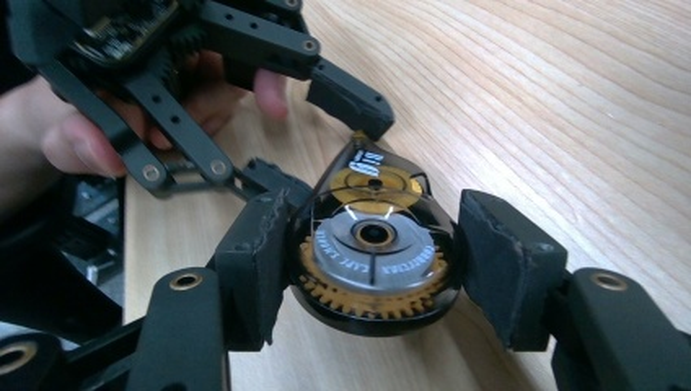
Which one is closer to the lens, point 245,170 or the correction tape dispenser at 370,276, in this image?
The correction tape dispenser at 370,276.
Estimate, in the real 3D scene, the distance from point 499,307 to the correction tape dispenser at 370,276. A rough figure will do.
27 millimeters.
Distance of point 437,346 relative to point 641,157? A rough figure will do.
94 millimeters.
